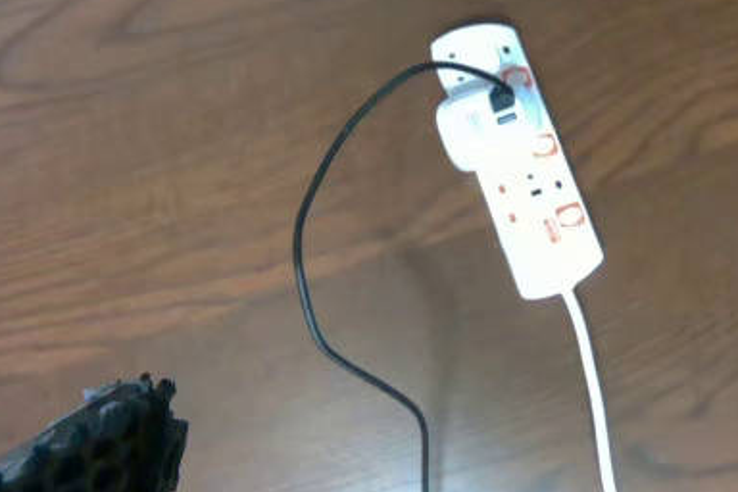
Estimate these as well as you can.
Q1. Align with the socket @ column 535, row 202: left or right?
A1. right

Q2. Along the gripper's axis, how far is the socket @ column 535, row 202 ahead of the jaws?
A2. 33.2 cm

